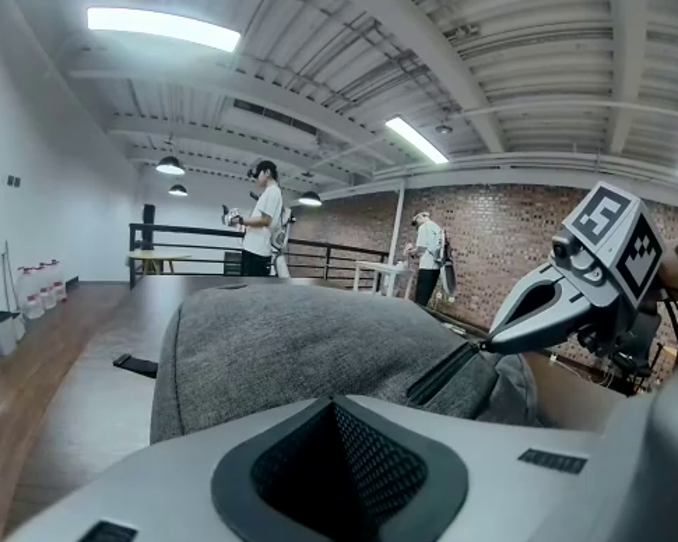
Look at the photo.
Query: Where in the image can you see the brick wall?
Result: (505, 236)
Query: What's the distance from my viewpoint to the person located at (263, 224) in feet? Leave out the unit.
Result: 5.8
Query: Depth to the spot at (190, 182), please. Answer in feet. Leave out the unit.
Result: 16.1
